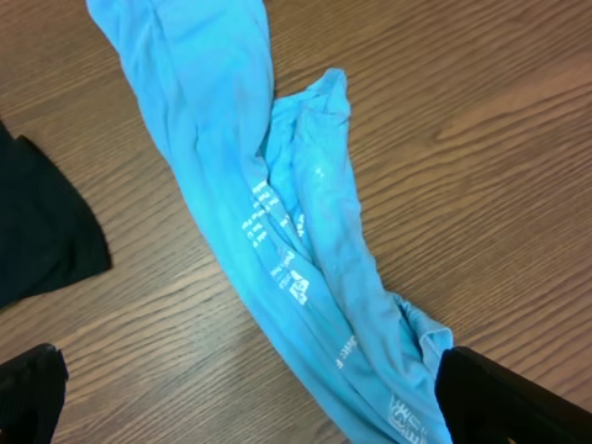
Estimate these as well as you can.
**Question:** Should you shift left or right to be lined up with the light blue garment seen at (x=267, y=210)?
A) right
B) left
**Answer:** A)

**Question:** If the hand keeps moving straight where it points, how far until the fingertips are level with the light blue garment seen at (x=267, y=210)?
A) 0.842 metres
B) 0.455 metres
C) 0.246 metres
D) 0.133 metres
**Answer:** C)

